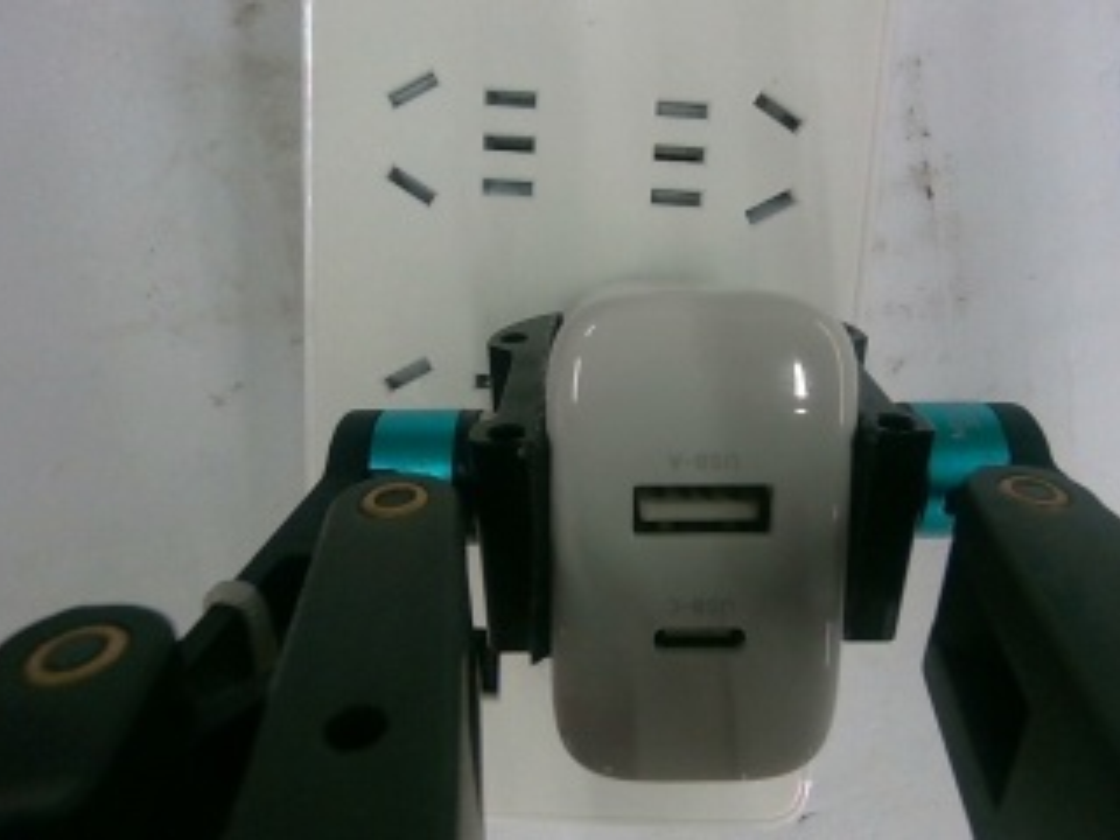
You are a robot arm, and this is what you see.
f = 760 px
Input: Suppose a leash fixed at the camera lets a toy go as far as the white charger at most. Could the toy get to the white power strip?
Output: no
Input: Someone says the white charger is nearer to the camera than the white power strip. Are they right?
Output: yes
